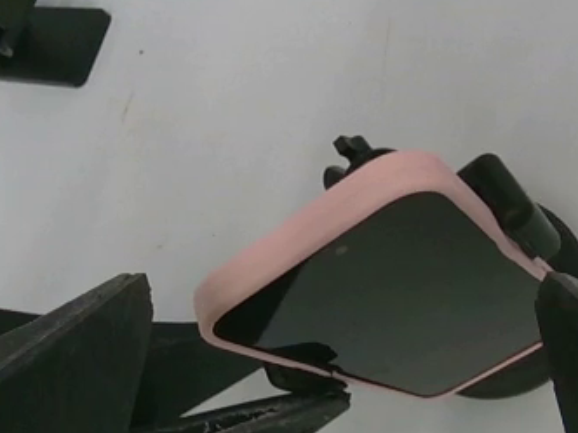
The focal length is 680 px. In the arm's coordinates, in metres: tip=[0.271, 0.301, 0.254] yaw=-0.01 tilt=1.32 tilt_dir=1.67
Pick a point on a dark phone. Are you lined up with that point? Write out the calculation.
Dark phone: at (411, 305)
Spot straight below the gripper: (527, 416)
Offset right in the image ~ -0.002 m
Offset up in the image ~ 0.011 m
Image right, in the arm's axes = (cos(yaw), sin(yaw)) = (cos(-0.01), sin(-0.01)) = (1.000, -0.010)
Image up, in the arm's axes = (-sin(yaw), cos(yaw)) = (0.010, 1.000)
Move = offset right * image right + offset up * image up = -0.002 * (1.000, -0.010) + 0.011 * (0.010, 1.000) = (-0.002, 0.011) m
New position = tip + move = (0.271, 0.301) + (-0.002, 0.011) = (0.269, 0.312) m
Distance to move = sqrt((-0.002)**2 + 0.011**2) = 0.011 m
Lined up (within 0.02 m)? 0.011 < 0.02, so yes
